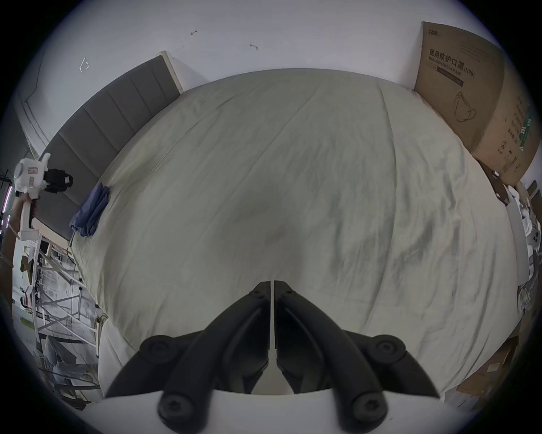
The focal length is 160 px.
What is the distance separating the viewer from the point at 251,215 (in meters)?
0.210

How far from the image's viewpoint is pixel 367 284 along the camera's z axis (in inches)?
5.75

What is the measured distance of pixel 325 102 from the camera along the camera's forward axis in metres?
0.340

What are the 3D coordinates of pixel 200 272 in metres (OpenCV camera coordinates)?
(-0.089, 0.070, 0.183)

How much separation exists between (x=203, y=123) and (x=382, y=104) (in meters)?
0.537

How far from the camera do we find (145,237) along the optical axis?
224mm

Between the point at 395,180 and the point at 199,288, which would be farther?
the point at 395,180

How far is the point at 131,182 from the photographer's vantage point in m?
0.324

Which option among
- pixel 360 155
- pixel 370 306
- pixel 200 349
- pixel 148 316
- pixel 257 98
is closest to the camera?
pixel 200 349

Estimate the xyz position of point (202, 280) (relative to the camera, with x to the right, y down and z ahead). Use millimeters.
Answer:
(-85, 78, 179)

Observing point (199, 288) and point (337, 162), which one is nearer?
point (199, 288)

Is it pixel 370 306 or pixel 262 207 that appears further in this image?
pixel 262 207

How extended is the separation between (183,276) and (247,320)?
161 mm

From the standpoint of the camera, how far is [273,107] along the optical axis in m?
0.354

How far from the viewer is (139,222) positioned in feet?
0.798

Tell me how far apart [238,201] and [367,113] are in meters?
0.383

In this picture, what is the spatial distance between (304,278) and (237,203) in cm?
13.3

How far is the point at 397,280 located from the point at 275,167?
232 mm

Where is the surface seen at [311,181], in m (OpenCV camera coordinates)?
(0.058, -0.051, 0.221)

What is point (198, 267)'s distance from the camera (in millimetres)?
187

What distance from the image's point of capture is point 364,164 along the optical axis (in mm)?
223

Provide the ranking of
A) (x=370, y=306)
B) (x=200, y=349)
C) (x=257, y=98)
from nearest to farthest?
1. (x=200, y=349)
2. (x=370, y=306)
3. (x=257, y=98)

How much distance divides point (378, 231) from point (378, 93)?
22.47 inches
